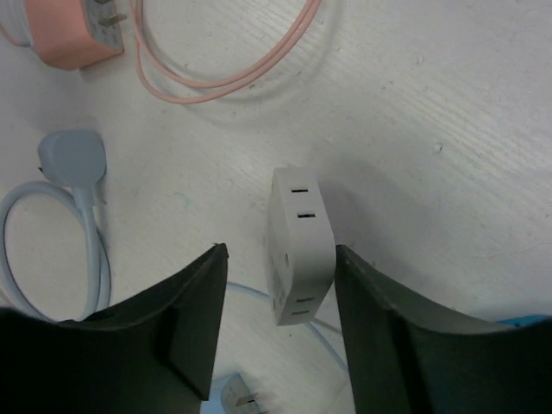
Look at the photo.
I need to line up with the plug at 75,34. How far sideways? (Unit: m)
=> left: 0.114
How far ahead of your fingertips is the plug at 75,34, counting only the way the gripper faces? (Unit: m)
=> 0.113
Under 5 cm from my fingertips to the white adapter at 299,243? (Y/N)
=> Y
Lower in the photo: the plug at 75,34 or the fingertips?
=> the fingertips
